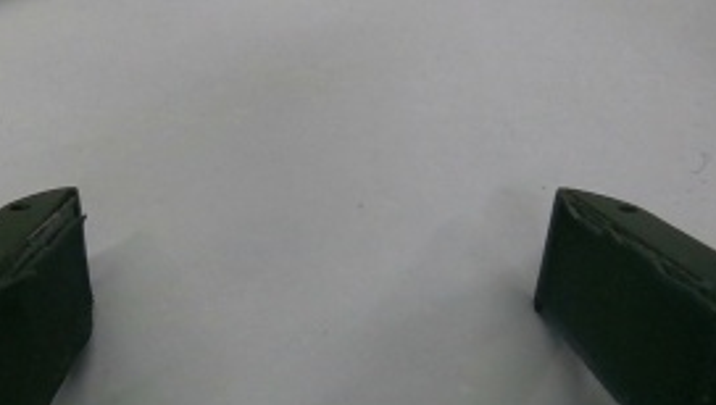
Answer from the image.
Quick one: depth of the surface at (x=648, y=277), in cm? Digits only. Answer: 7.2
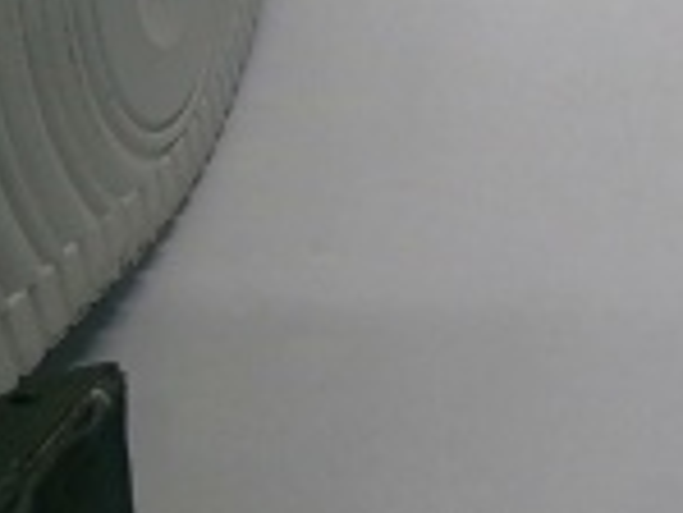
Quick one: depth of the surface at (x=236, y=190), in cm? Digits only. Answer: 14.6
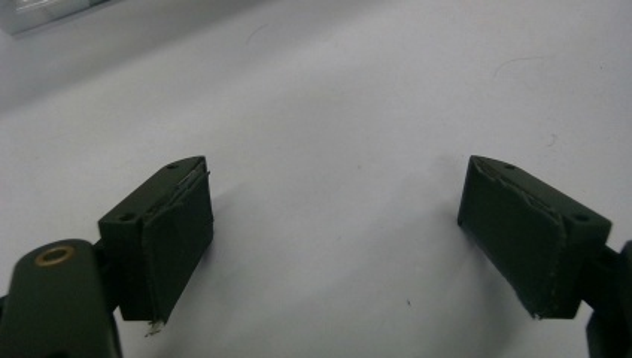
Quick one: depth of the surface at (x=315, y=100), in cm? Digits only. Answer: 12.9
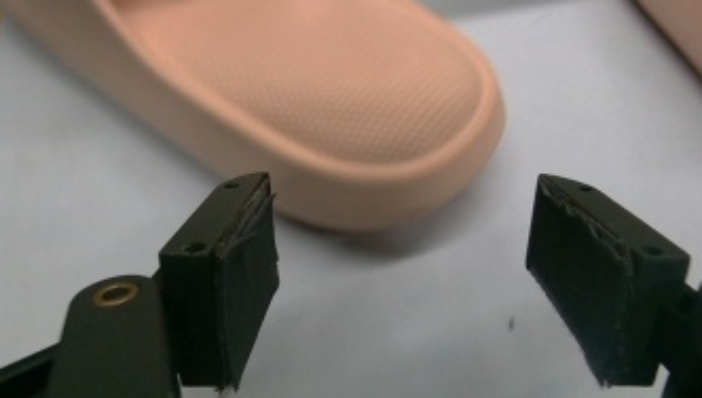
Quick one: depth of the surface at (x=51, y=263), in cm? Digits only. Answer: 14.2
